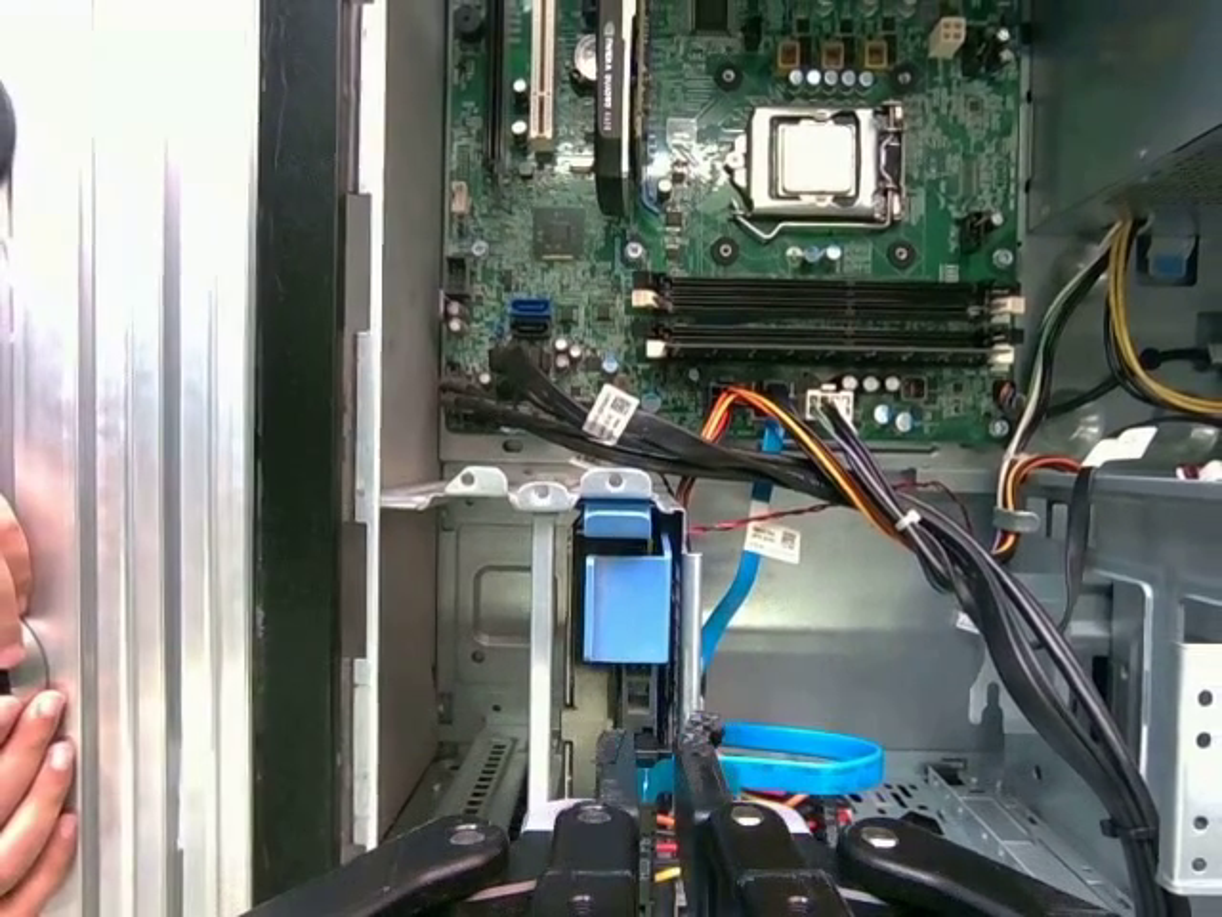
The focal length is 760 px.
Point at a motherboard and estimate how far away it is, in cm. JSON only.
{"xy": [711, 195], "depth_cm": 32.1}
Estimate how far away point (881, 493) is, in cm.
26.8
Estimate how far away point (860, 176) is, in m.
0.32
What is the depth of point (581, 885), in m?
0.10
